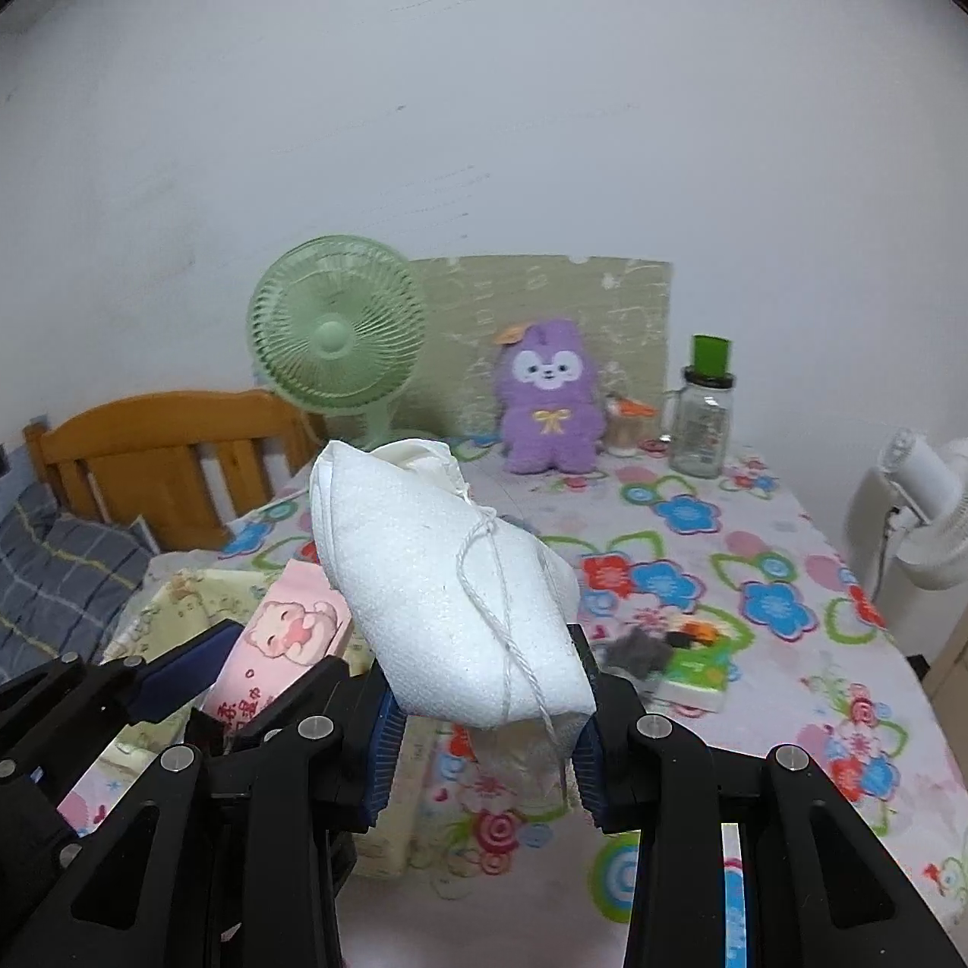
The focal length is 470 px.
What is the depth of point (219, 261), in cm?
61.2
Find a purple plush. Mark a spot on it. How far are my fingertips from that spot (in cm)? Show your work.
Where the fingertips would meet: at (486, 649), depth ≈ 12.9 cm
Purple plush: at (552, 423), depth ≈ 58.0 cm
Forward = object depth - fingertip depth = 58.0 - 12.9 = 45.1 cm
Right of the fingertips ≈ 8.7 cm
Down from the fingertips ≈ -15.9 cm
Total distance = sqrt(forward^2 + right^2 + down^2) = sqrt(45.1^2 + 8.7^2 + (-15.9)^2) = 48.6 cm
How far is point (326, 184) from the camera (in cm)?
54.5
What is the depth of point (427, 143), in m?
0.51
